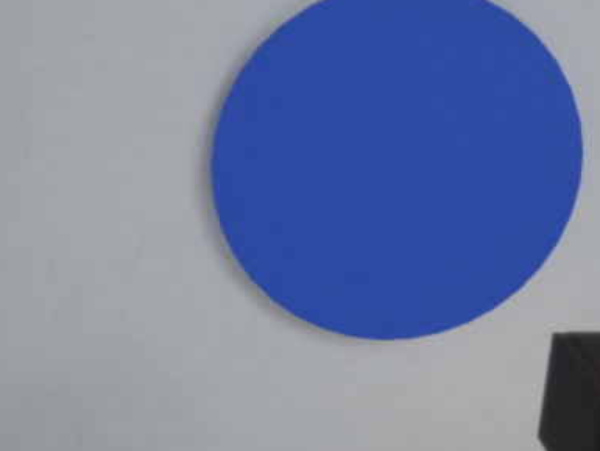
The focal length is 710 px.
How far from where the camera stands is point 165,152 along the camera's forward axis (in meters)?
0.172

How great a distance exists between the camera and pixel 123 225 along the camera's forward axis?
17.8 centimetres

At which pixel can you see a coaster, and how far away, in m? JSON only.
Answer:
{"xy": [396, 159], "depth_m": 0.170}

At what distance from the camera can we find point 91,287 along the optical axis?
18.4 centimetres

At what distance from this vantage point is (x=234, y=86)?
0.163 m

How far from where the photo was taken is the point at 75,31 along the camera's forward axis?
0.531 feet

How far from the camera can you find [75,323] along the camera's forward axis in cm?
18.7

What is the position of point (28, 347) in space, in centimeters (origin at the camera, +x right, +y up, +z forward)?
(-7.4, -3.3, 19.0)

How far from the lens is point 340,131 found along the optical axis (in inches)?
6.59

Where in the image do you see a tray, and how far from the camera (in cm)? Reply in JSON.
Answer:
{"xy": [130, 270], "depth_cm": 18.3}

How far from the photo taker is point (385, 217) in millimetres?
175

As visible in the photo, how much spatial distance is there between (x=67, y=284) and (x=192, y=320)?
0.034 m

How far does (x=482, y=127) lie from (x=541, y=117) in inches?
0.54

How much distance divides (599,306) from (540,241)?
0.091ft

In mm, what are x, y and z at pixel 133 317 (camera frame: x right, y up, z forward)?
(-45, -25, 187)
